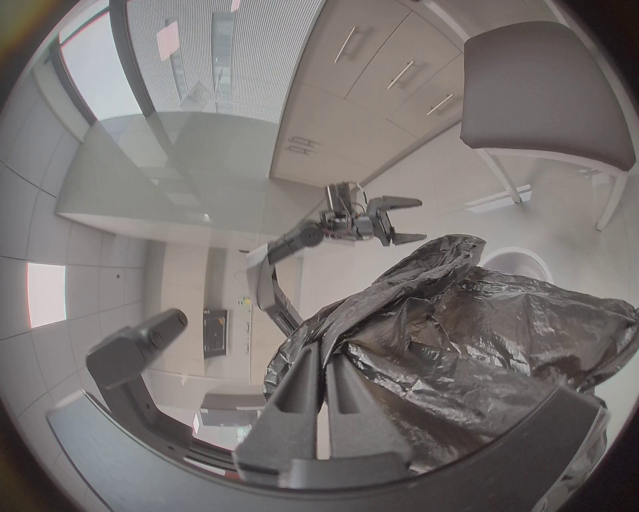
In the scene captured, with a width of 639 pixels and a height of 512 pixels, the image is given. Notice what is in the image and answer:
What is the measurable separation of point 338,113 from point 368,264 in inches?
38.02

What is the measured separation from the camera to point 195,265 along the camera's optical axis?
2.393 meters

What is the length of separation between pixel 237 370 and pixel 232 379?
0.196 meters

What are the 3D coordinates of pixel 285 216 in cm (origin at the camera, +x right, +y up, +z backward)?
(-25.3, 29.6, -124.7)

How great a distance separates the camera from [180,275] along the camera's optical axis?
2280 mm

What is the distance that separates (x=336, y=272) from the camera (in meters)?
1.704

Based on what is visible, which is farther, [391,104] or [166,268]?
[166,268]

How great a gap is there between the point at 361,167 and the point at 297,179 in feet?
1.634

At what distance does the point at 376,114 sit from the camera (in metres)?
0.627

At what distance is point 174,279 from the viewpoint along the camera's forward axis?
7.304ft

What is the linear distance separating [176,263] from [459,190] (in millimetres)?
3385

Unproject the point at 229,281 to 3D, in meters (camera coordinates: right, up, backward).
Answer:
(-1.545, -0.424, -2.714)

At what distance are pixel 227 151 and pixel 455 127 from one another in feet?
4.919

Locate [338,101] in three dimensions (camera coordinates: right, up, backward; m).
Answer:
(0.080, 0.657, -0.582)

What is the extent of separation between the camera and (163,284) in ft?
7.030

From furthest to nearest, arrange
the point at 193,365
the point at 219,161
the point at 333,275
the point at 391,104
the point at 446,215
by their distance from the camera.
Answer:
the point at 193,365, the point at 333,275, the point at 219,161, the point at 446,215, the point at 391,104

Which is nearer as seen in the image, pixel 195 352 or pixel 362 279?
pixel 362 279

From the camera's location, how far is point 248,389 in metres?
2.551

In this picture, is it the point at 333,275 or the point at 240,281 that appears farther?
the point at 240,281

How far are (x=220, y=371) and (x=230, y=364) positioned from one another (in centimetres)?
25.2

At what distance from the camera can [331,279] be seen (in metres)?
1.794

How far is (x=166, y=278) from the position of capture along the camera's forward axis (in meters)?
2.175

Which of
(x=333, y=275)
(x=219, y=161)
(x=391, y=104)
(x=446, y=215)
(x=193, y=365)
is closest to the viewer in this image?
(x=391, y=104)
